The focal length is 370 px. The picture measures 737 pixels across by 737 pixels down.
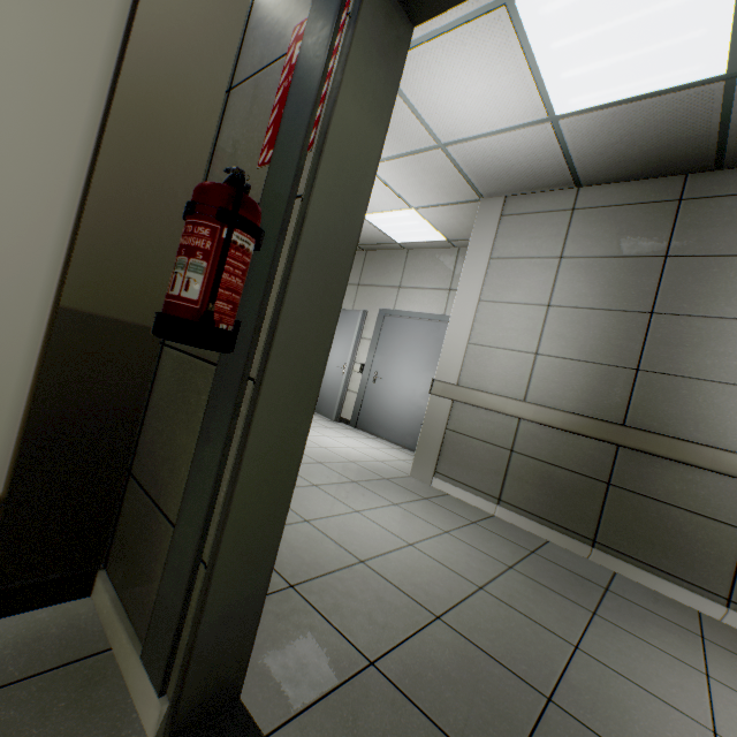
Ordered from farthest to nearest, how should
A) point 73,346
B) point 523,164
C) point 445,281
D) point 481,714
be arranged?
point 445,281 > point 523,164 > point 481,714 > point 73,346

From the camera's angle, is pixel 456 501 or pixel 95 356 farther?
pixel 456 501

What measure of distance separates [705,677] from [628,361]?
6.95 ft

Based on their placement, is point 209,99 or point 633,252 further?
point 633,252

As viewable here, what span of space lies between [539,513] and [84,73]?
12.6 ft

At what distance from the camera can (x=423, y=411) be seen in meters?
5.72

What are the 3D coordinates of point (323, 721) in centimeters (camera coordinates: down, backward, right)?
(106, -110, -14)

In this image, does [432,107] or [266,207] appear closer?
[266,207]

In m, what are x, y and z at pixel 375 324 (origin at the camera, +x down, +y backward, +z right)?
(-0.80, -6.64, 0.13)

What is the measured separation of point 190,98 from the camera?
1.30 m

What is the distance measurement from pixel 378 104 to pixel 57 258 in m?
0.89

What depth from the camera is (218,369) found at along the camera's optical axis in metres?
1.04

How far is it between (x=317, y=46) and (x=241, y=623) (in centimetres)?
160

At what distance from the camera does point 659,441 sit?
2857 mm

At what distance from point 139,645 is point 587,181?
14.6 feet

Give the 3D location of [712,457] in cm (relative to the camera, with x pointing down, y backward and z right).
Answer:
(64, -265, 248)

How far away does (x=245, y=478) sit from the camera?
3.13 feet

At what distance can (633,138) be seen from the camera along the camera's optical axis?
2838 mm

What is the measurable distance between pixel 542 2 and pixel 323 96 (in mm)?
2052

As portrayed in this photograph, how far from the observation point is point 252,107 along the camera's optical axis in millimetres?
1225

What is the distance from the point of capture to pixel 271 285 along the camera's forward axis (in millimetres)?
962

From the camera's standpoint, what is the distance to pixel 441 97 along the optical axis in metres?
2.92

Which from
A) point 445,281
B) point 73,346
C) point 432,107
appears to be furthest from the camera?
point 445,281
